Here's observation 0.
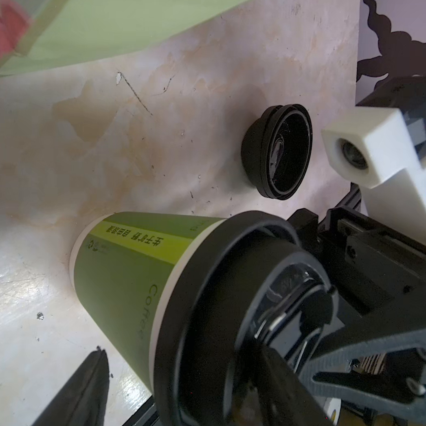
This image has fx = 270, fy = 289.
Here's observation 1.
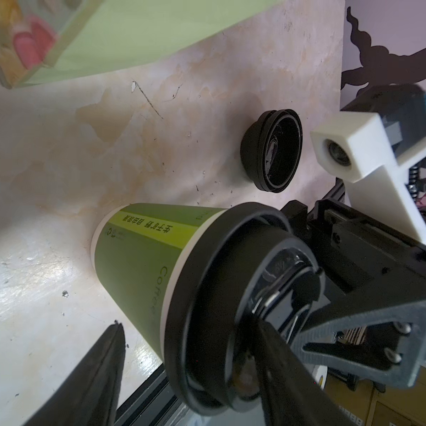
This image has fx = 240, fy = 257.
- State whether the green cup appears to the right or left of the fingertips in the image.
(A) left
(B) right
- A
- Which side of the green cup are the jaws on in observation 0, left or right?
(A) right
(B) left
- A
